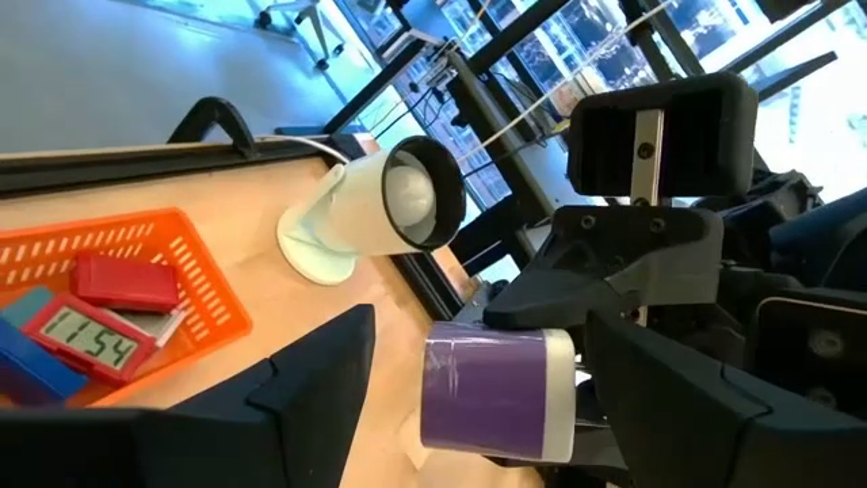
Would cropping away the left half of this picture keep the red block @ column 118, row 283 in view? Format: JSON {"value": "no"}
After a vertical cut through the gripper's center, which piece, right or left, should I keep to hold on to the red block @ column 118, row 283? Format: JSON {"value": "left"}
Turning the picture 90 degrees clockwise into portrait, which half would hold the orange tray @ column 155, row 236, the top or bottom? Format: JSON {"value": "top"}
